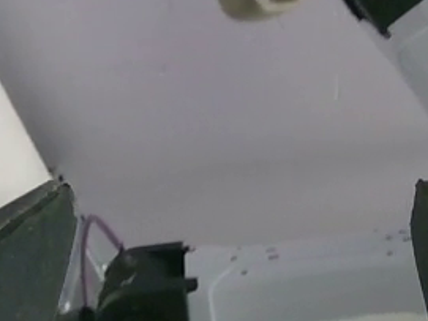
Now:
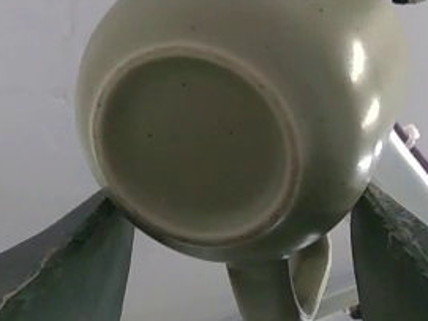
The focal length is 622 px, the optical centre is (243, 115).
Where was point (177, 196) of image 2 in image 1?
moved
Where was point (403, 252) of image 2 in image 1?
on the gripper
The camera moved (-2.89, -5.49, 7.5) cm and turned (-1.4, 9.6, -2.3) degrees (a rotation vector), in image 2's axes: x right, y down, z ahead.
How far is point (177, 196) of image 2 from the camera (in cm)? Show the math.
Same point in image 1: it moved, so can't triangulate
Depth by eye: about 11.2 cm
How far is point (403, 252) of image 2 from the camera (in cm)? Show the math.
Same point in image 1: it moves with the camera, so can't triangulate
Depth by eye: about 9.8 cm
